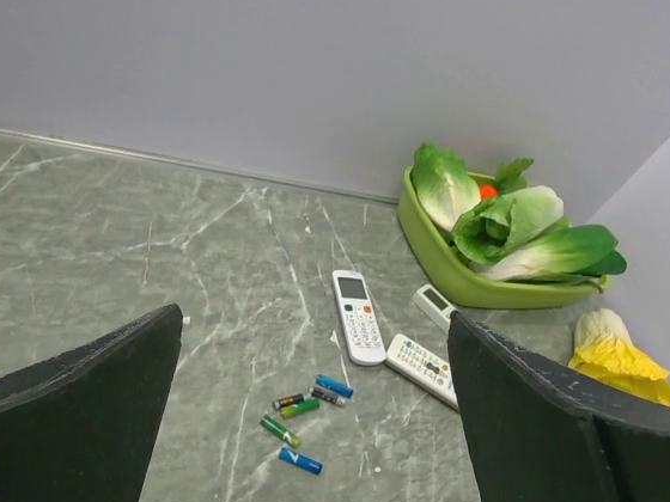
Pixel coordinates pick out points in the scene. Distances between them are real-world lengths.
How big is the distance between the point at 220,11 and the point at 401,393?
520mm

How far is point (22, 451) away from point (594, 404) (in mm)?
92

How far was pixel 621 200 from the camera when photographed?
940 mm

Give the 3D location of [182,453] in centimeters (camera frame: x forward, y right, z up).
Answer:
(41.4, -13.7, -18.3)

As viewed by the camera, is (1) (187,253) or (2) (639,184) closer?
(1) (187,253)

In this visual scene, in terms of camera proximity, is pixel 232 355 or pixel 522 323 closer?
pixel 232 355

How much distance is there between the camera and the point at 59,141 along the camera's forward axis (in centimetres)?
64.2

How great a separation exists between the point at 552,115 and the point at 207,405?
720 millimetres

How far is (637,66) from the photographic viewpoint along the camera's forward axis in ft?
2.493

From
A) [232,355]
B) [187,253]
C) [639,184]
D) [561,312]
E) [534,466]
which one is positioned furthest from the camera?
[639,184]

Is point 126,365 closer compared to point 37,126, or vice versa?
point 126,365

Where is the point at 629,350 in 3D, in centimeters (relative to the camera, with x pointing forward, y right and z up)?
(63.0, 40.2, -13.6)

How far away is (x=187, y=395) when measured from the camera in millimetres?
454

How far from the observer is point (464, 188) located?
709mm

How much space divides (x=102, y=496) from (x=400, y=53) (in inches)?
26.95

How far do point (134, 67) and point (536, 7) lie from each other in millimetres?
558

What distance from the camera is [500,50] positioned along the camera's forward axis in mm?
703

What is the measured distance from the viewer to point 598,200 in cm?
97.1

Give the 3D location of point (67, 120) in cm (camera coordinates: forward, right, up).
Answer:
(64.2, -36.8, 18.0)

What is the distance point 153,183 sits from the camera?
653 millimetres

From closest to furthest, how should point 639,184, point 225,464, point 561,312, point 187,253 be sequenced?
point 225,464, point 187,253, point 561,312, point 639,184

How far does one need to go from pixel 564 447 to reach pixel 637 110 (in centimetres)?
93.4

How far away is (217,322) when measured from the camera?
529 millimetres
